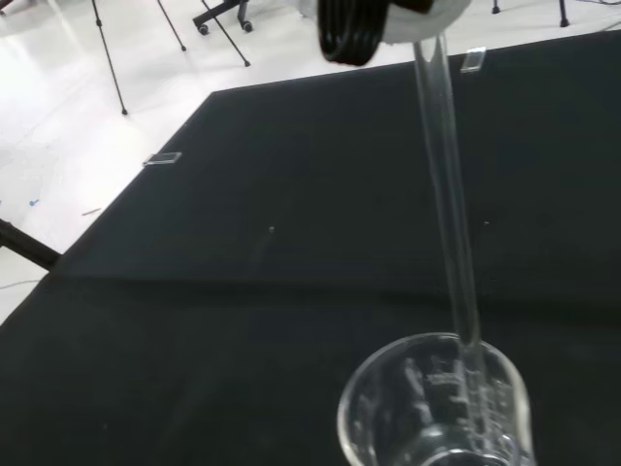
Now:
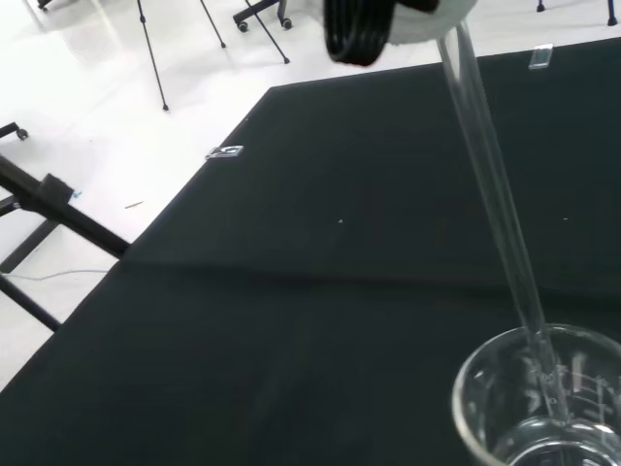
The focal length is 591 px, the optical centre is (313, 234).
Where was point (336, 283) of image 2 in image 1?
[263, 292]
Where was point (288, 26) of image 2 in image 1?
[249, 29]
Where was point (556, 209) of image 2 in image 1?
[478, 212]
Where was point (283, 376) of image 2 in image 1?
[204, 390]
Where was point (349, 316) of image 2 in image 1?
[274, 326]
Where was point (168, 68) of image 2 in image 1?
[126, 72]
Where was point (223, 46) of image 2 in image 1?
[184, 49]
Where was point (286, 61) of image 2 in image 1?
[247, 64]
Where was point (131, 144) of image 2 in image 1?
[89, 149]
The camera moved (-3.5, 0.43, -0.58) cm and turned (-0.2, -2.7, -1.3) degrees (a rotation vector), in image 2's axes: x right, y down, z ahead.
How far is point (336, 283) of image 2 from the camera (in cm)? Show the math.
Same point in image 1: (263, 292)
Lens distortion: small
Without the rotation = (263, 292) rotated by (0.2, 2.7, 1.3) degrees = (290, 289)
Disparity in x = 290 - 336 = -46 px
Pixels from centre = 290 - 313 = -23 px
Depth = (focal length × move right - pixels from centre × move ahead) / disparity = (591 × (-3.5) - (-23) × (-0.58)) / (-46) = (-2068.5 - 13.34) / (-46) = -2081.84 / (-46) = 45.3 cm
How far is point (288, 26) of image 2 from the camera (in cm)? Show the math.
Same point in image 1: (249, 29)
Lens distortion: small
Without the rotation = (249, 29) rotated by (0.2, 2.7, 1.3) degrees = (282, 26)
Disparity in x = 282 - 288 = -6 px, too small to triangulate
Depth ≈ 325.9 cm
